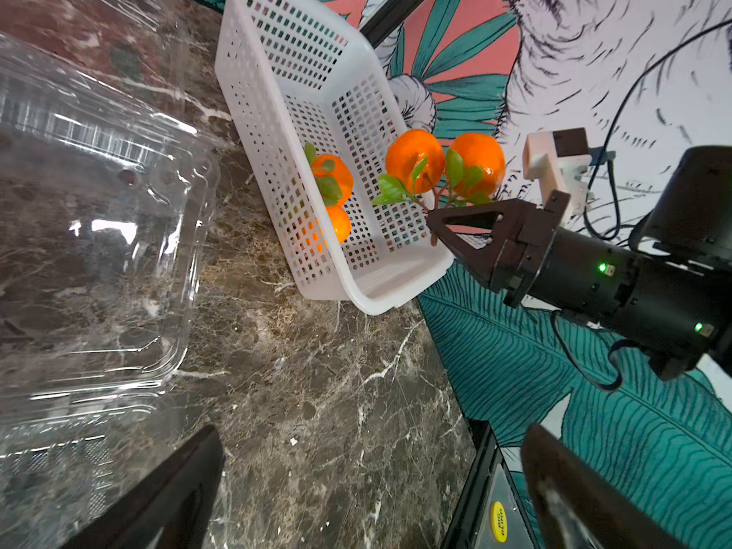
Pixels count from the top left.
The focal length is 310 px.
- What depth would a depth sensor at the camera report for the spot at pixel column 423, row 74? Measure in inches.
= 21.6
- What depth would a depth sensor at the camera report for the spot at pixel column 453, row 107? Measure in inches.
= 20.9
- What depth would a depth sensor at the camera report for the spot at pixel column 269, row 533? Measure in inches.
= 10.2
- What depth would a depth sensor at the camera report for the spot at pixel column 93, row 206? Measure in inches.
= 9.1
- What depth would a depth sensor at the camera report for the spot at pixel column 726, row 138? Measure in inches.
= 14.3
